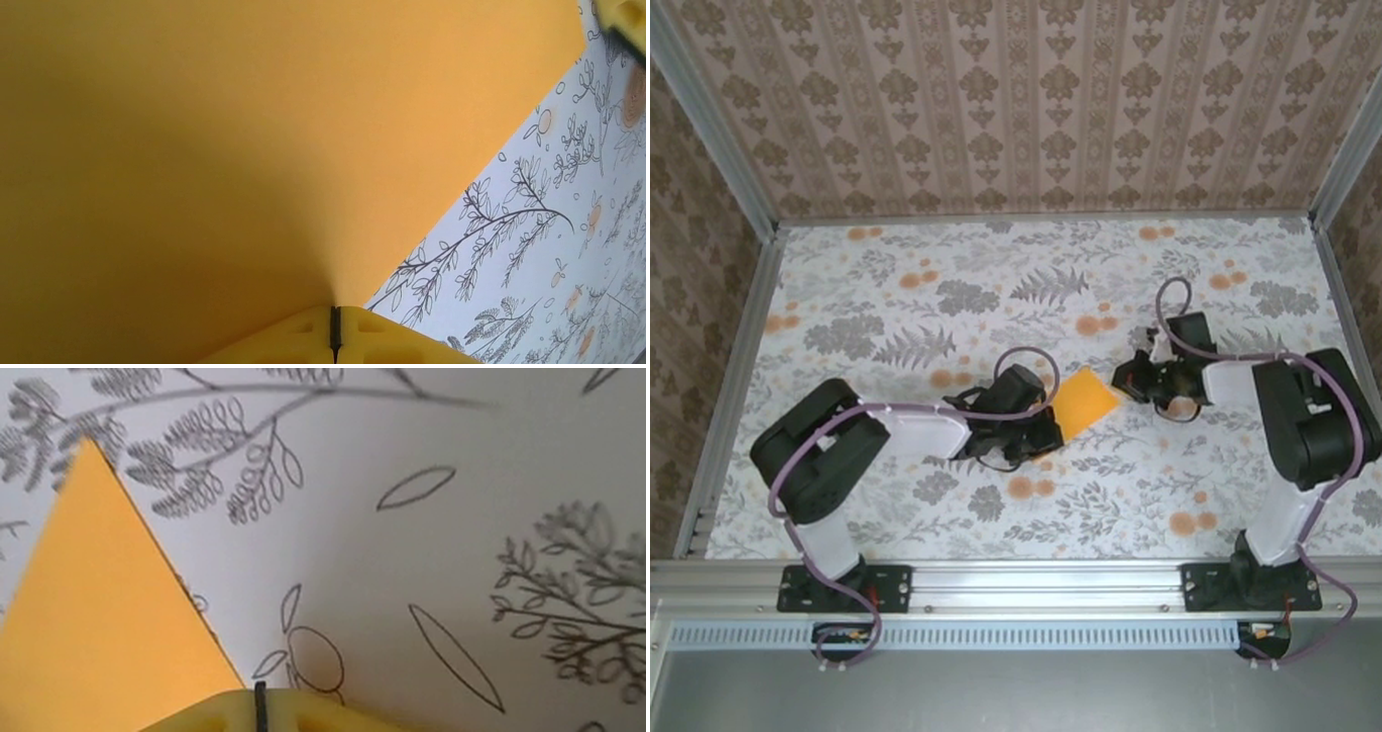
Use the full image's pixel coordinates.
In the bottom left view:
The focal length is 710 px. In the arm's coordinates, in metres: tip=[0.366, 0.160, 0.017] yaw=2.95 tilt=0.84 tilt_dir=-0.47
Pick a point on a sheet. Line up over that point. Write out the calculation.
Sheet: pixel (84, 637)
Spot straight below the gripper: (294, 706)
Error right in the picture ≈ -0.055 m
Error up in the picture ≈ -0.010 m (as if seen from straight overhead; perspective puts the point's pixel above the landing spot)
Picture right, in the arm's axes = (cos(yaw), sin(yaw)) = (cos(2.95), sin(2.95)) = (-0.982, 0.190)
Picture up, in the arm's axes = (-sin(yaw), cos(yaw)) = (-0.190, -0.982)
Move = error right × picture right + error up × picture up = -0.055 × (-0.982, 0.190) + (-0.010) × (-0.190, -0.982) = (0.056, -0.001) m
Goal = tip + move = (0.366, 0.160) + (0.056, -0.001) = (0.422, 0.159) m
Distance to move = √(0.056² + (-0.001)²) = 0.056 m
Already lined up (within 0.02 m)? 0.056 ≥ 0.02, so no
